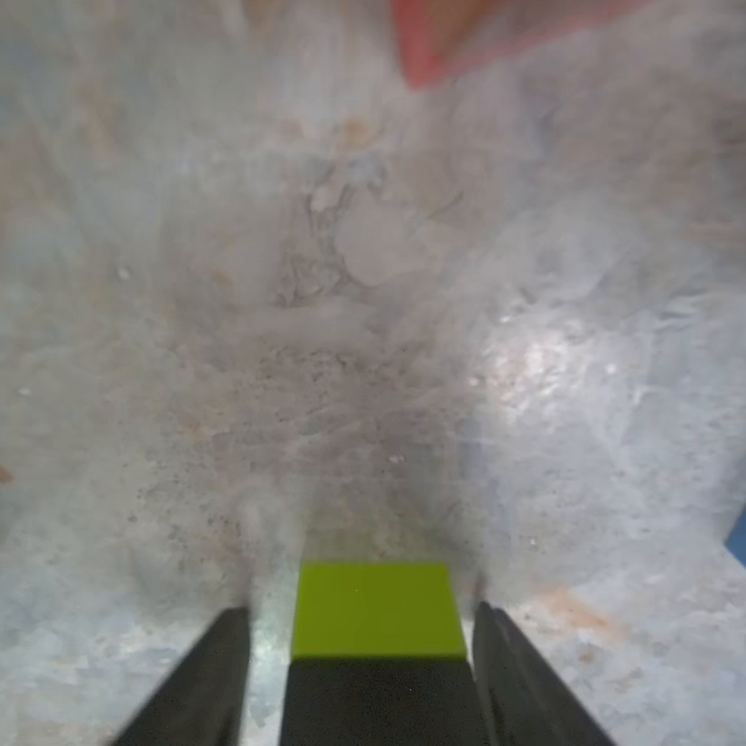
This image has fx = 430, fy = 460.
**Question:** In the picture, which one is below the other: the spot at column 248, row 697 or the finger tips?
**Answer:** The spot at column 248, row 697.

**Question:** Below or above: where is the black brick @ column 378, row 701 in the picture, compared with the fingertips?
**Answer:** Below.

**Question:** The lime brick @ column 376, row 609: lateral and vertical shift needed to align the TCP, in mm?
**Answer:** 2 millimeters to the right and 18 millimeters up.

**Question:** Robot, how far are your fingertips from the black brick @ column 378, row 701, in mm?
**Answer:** Around 31 millimeters.

